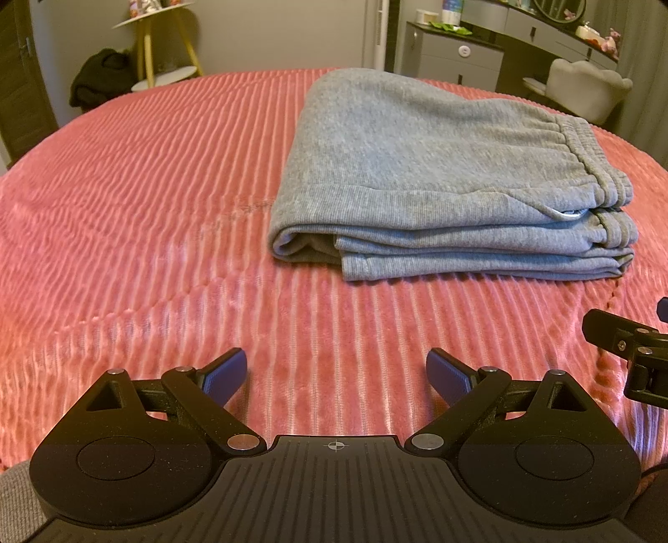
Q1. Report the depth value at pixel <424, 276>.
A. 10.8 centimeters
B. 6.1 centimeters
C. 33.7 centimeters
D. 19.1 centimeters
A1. D.

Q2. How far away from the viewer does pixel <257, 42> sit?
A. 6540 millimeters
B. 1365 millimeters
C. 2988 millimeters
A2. B.

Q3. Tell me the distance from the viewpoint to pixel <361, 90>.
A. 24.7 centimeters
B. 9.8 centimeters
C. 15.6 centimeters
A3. A.

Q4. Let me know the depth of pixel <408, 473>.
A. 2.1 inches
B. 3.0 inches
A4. A.

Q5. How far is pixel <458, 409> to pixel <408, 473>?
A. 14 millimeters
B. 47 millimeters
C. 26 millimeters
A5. C.

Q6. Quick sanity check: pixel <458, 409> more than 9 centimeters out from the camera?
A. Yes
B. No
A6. B.

